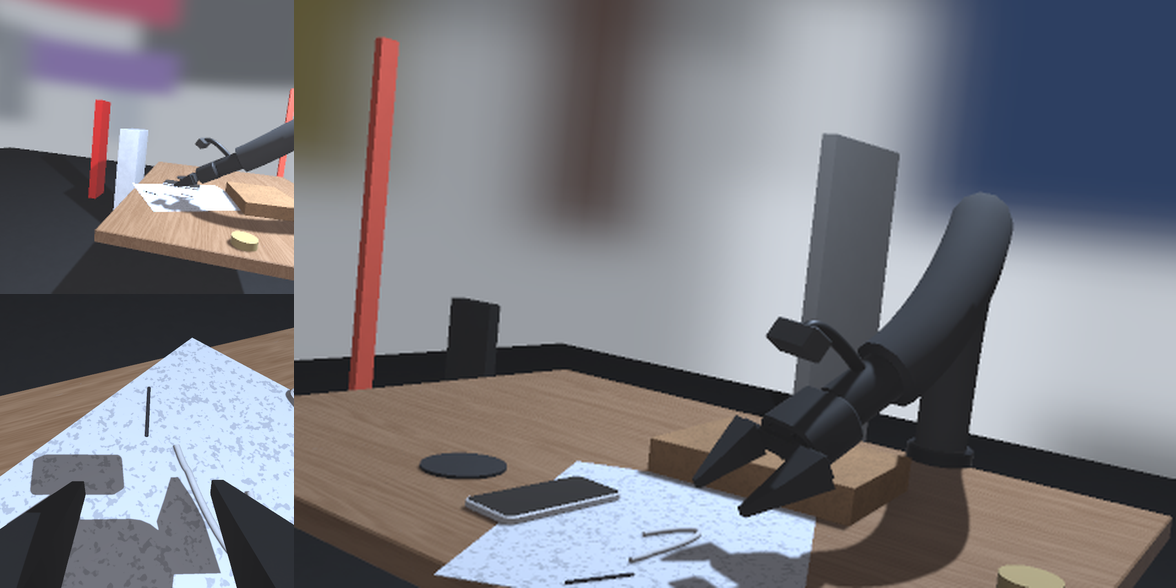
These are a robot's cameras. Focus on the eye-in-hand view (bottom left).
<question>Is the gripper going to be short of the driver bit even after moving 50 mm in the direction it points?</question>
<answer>yes</answer>
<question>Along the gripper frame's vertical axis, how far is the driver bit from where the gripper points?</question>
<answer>3 mm up</answer>
